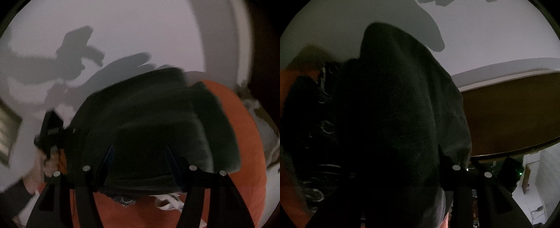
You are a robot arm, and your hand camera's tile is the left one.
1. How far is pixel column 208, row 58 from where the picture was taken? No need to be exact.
That's 0.35m.
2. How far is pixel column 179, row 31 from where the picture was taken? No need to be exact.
That's 0.28m.
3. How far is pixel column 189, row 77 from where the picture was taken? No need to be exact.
That's 0.44m.
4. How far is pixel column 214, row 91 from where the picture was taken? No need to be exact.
That's 0.30m.
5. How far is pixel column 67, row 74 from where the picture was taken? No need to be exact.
That's 0.38m.
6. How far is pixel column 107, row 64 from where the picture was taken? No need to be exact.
That's 0.38m.
